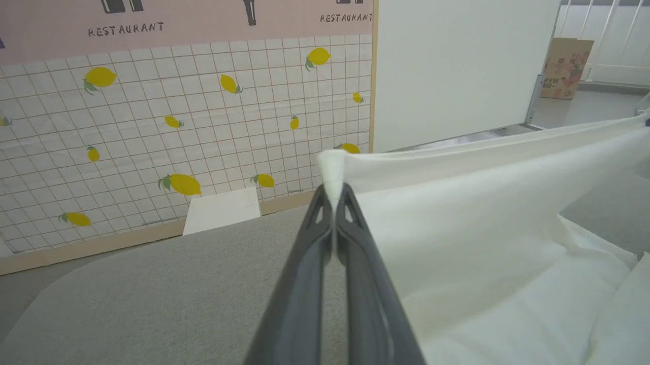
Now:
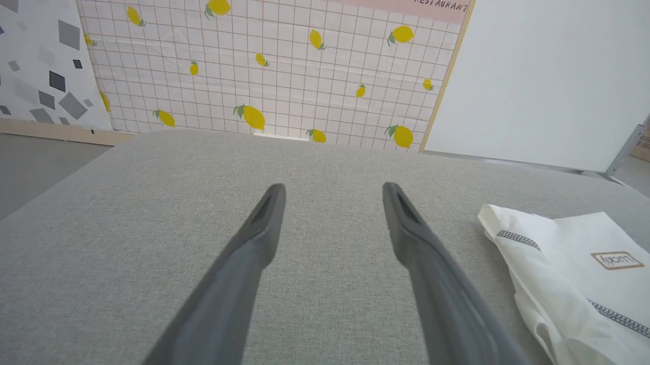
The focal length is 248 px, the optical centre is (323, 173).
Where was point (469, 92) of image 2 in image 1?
[395, 90]
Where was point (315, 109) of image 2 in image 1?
[252, 155]
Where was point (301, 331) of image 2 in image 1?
out of view
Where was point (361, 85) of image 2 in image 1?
[293, 116]
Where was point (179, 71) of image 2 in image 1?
[74, 162]
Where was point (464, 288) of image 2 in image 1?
on the gripper
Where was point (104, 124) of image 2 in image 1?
[1, 251]
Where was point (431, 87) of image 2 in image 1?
[362, 99]
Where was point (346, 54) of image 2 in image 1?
[267, 90]
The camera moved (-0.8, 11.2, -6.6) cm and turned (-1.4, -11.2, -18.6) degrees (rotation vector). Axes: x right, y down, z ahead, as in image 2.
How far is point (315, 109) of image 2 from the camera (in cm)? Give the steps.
Same point in image 1: (252, 155)
Lens distortion: small
Without the rotation = (252, 155) rotated by (1.4, 11.2, 18.6) degrees = (311, 136)
Disparity in y = 136 - 109 = 27 px
Pixels from centre = 136 - 173 = -37 px
Depth = (focal length × move down - pixels from centre × move ahead) / disparity = (248 × 11.2 - (-37) × (-6.6)) / 27 = (2777.6 - 244.2) / 27 = 2533.4 / 27 = 93.8 cm
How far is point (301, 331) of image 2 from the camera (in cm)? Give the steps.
Same point in image 1: out of view, so can't triangulate
Estimated depth ≈ 18.7 cm
